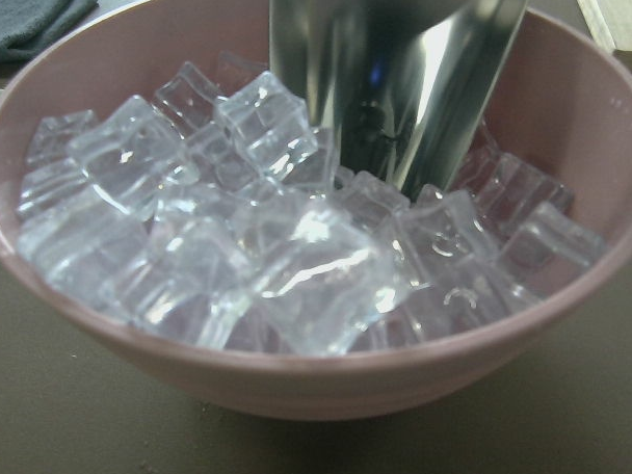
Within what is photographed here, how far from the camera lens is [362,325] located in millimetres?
122

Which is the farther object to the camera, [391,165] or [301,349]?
[391,165]

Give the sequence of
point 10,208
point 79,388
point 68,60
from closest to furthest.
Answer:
point 10,208, point 68,60, point 79,388

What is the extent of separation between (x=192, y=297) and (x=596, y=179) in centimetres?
13.5

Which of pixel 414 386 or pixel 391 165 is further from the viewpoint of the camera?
pixel 391 165

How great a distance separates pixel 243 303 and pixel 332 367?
0.04 m

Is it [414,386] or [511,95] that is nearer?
[414,386]

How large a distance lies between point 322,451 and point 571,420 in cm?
9.4

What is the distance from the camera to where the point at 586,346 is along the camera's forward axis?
19.8 cm

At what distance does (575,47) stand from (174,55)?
158 millimetres

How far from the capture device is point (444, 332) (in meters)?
0.13

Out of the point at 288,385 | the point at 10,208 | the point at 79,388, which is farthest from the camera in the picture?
the point at 79,388

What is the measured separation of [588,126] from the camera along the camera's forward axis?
167mm

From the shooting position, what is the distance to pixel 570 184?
6.77 inches

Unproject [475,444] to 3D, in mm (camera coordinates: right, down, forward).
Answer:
(59, 76, 178)

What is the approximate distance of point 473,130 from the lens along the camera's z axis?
191 millimetres

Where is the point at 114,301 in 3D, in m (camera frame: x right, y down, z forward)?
(-0.053, 0.017, 0.127)

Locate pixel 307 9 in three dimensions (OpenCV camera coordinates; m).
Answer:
(-0.003, -0.083, 0.176)

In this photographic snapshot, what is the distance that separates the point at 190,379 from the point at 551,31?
0.563 feet

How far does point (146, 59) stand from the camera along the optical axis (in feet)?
0.66

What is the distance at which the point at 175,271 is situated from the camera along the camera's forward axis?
0.459 feet

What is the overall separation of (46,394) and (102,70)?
0.433 ft

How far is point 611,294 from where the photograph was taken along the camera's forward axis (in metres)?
0.21
